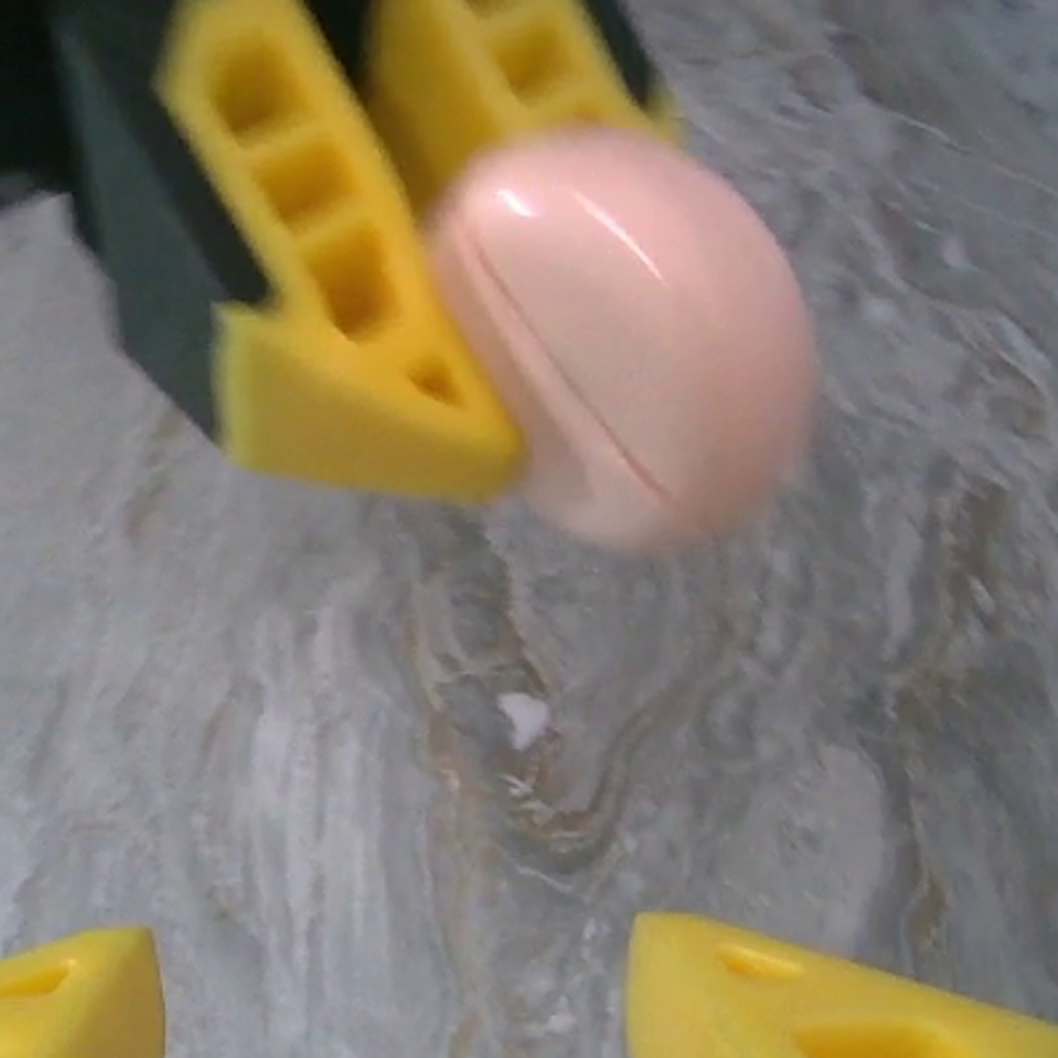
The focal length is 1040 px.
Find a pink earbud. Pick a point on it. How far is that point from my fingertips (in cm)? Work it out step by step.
Where the fingertips would meet: pixel (396, 970), depth: about 9.3 cm
Pink earbud: pixel (622, 294), depth: about 10.5 cm
Ahead = object depth - fingertip depth = 10.5 - 9.3 = 1.2 cm
Right of the fingertips: about 2.3 cm
Down from the fingertips: about -6.4 cm
Distance = sqrt(ahead^2 + right^2 + down^2) = sqrt(1.2^2 + 2.3^2 + (-6.4)^2) = 6.9 cm
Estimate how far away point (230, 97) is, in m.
0.12
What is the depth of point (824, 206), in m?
0.54
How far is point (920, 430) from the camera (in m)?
0.47
